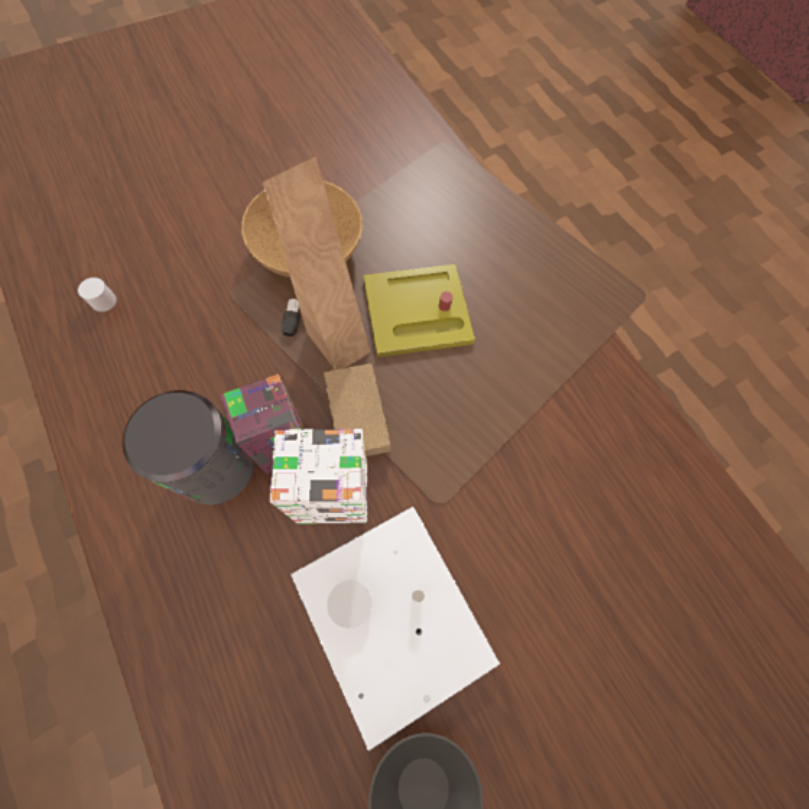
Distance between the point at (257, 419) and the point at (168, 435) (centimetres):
6.7
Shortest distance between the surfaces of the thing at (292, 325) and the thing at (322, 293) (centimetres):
0.9
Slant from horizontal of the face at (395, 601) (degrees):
0
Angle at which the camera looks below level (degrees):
69
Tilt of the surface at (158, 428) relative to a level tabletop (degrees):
0
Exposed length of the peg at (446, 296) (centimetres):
1.8
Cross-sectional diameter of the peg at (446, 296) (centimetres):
1.4
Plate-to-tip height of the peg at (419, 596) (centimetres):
2.5
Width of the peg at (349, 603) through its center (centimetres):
3.7
